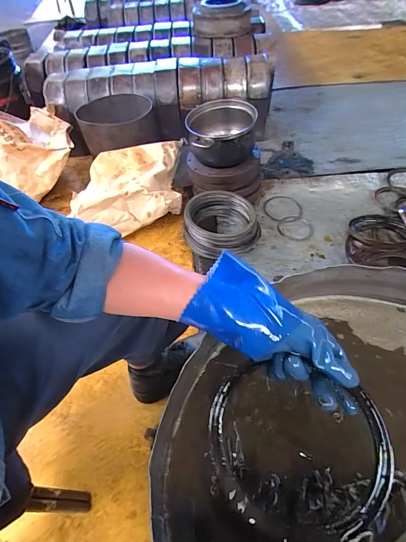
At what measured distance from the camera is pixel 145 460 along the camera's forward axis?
0.669 meters

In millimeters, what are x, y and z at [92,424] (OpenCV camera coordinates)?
(-254, 351, 724)

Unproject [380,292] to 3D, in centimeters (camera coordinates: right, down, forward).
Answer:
(29.3, 3.6, 53.2)

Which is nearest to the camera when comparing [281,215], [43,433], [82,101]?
[43,433]

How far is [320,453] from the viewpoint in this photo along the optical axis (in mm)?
422

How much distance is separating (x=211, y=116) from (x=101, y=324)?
2.955 feet

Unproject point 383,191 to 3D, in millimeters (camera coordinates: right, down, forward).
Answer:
(637, -279, 1138)

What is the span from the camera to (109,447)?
69.5cm

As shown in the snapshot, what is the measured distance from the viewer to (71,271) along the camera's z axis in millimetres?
321

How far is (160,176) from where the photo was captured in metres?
1.053

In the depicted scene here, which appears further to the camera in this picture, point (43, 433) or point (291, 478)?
point (43, 433)

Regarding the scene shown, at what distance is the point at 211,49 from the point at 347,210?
1.054 m

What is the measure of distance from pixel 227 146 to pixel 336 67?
1.658 m

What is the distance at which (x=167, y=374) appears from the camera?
700 mm

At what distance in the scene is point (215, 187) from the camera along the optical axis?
101.3 cm

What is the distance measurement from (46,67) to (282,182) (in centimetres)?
133.3

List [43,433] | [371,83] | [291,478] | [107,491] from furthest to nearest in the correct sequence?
[371,83] → [43,433] → [107,491] → [291,478]

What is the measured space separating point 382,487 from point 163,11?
2.842 m

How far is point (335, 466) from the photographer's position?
41.4 centimetres

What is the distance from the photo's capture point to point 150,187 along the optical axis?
0.996 metres

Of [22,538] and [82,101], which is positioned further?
[82,101]

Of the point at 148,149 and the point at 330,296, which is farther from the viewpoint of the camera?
the point at 148,149

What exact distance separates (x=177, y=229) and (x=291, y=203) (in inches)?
15.90
